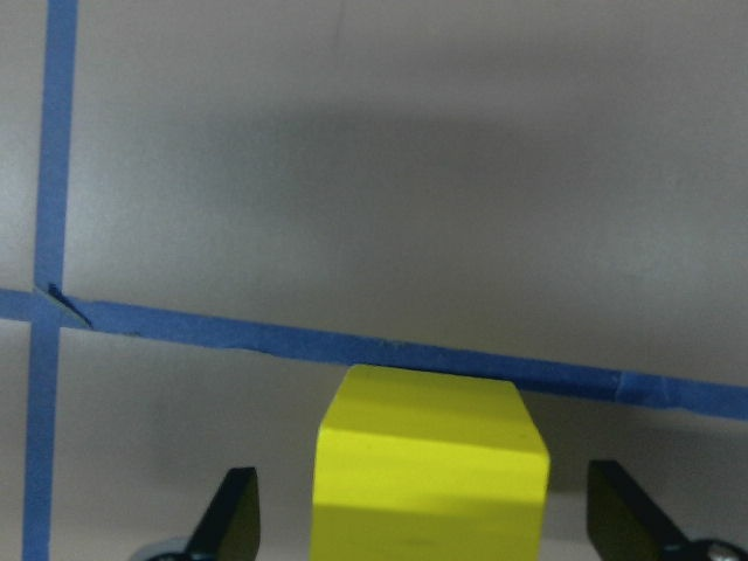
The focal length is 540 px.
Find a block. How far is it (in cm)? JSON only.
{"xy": [433, 462], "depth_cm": 11.7}
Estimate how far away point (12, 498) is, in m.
0.184
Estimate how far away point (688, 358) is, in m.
0.160
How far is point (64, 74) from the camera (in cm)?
16.8
